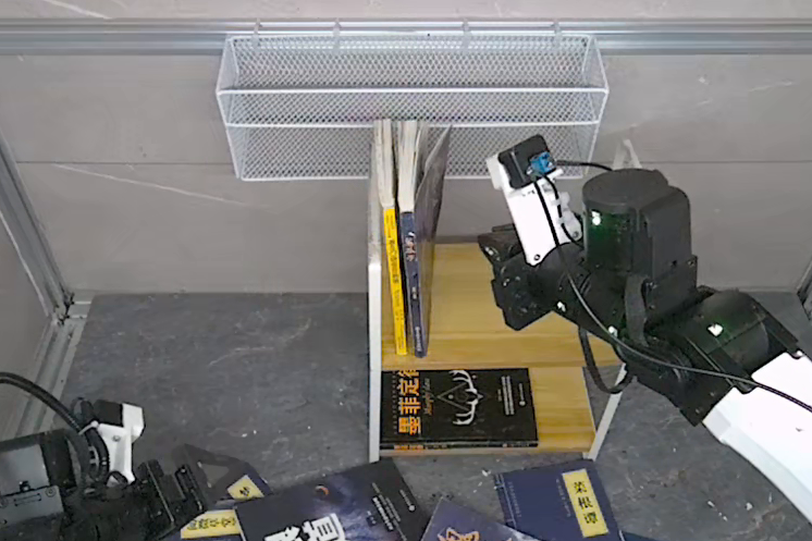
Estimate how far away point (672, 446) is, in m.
1.063
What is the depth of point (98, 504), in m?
0.702
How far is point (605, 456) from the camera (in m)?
1.040
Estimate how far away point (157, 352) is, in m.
1.164
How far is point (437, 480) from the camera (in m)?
1.026
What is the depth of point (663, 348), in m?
0.519
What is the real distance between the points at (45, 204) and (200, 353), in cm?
30.5
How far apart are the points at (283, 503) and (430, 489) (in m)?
0.186
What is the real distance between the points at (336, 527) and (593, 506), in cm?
32.0
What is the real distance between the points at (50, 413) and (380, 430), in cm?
48.7
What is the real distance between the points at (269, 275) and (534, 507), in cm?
55.8
